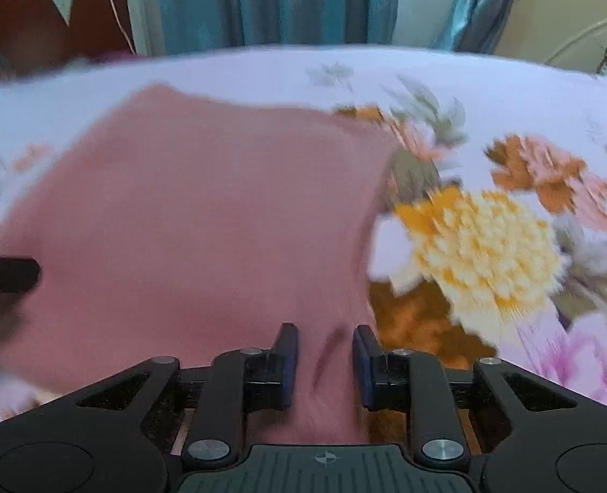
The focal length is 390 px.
the surface at (229,408) ↔ the surface at (100,225) distance	17.6 centimetres
camera-to-surface at (528,33) distance	99.4 centimetres
measured distance the surface at (197,173) to the surface at (442,259)	15.6 centimetres
straight-line distance the surface at (233,233) to the surface at (528,33)	129.3 centimetres
the surface at (228,2) range from camera	112.9 centimetres
closer: the surface at (229,408) or the surface at (100,225)	the surface at (229,408)
depth at the surface at (233,233)	20.1 centimetres
camera depth of the surface at (442,259)	22.2 centimetres
